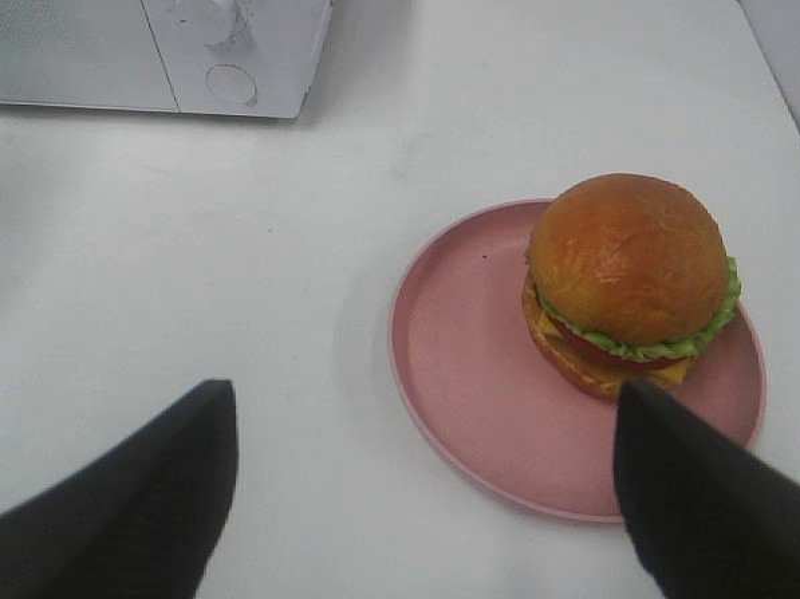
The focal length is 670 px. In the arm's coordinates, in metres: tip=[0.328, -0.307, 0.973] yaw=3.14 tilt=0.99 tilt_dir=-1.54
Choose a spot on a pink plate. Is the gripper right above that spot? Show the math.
Pink plate: pixel (469, 373)
Where the gripper would land: below the picture
Gap right in the picture ~ 0.019 m
Gap up in the picture ~ 0.125 m
Picture right, in the arm's axes = (cos(yaw), sin(yaw)) = (cos(3.14), sin(3.14)) = (-1.000, 0.002)
Picture up, in the arm's axes = (-sin(yaw), cos(yaw)) = (-0.002, -1.000)
Move = gap right * picture right + gap up * picture up = 0.019 * (-1.000, 0.002) + 0.125 * (-0.002, -1.000) = (-0.019, -0.125) m
Target = tip + move = (0.328, -0.307) + (-0.019, -0.125) = (0.309, -0.432) m
Length of the move = sqrt((-0.019)**2 + (-0.125)**2) = 0.126 m
Lined up (within 0.02 m)? 0.126 >= 0.02, so no
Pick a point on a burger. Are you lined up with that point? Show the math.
Burger: pixel (629, 279)
Where the gripper would land: below the picture
Gap right in the picture ~ 0.092 m
Gap up in the picture ~ 0.127 m
Picture right, in the arm's axes = (cos(yaw), sin(yaw)) = (cos(3.14), sin(3.14)) = (-1.000, 0.002)
Picture up, in the arm's axes = (-sin(yaw), cos(yaw)) = (-0.002, -1.000)
Move = gap right * picture right + gap up * picture up = 0.092 * (-1.000, 0.002) + 0.127 * (-0.002, -1.000) = (-0.092, -0.127) m
Target = tip + move = (0.328, -0.307) + (-0.092, -0.127) = (0.236, -0.434) m
Length of the move = sqrt((-0.092)**2 + (-0.127)**2) = 0.157 m
Lined up (within 0.02 m)? 0.157 >= 0.02, so no
